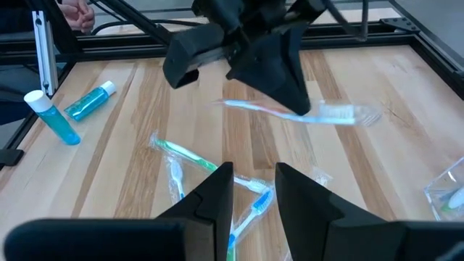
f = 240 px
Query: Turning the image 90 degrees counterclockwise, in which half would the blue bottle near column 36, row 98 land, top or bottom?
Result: Bottom
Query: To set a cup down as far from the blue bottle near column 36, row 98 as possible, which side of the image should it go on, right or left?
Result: Right
